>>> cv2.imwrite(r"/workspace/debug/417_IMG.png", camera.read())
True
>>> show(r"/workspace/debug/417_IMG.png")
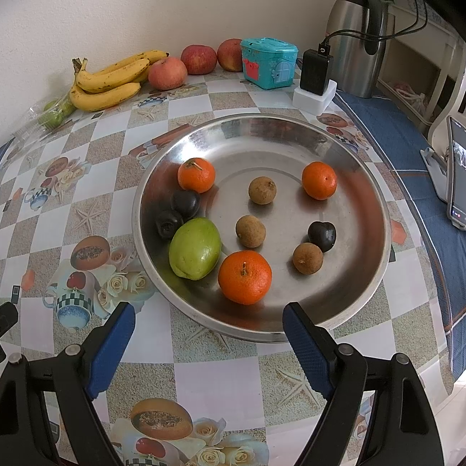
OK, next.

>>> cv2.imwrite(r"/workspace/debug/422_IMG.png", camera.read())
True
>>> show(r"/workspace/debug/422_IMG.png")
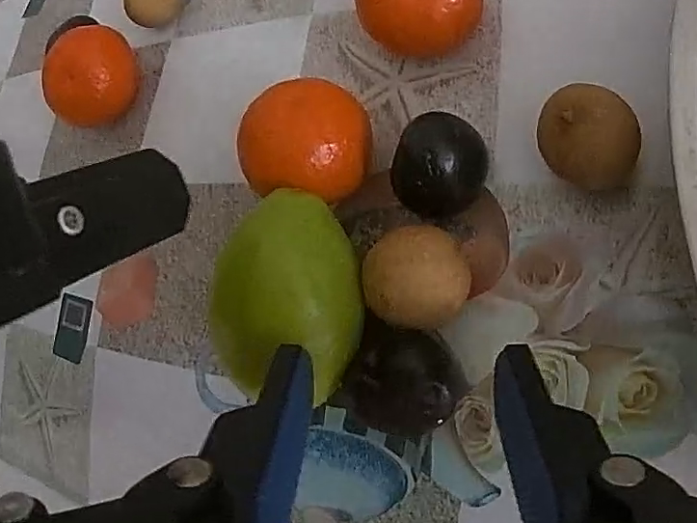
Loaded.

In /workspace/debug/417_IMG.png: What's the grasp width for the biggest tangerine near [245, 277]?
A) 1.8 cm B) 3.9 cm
B) 3.9 cm
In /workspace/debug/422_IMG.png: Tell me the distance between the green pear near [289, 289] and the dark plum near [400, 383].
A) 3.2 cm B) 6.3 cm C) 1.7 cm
A) 3.2 cm
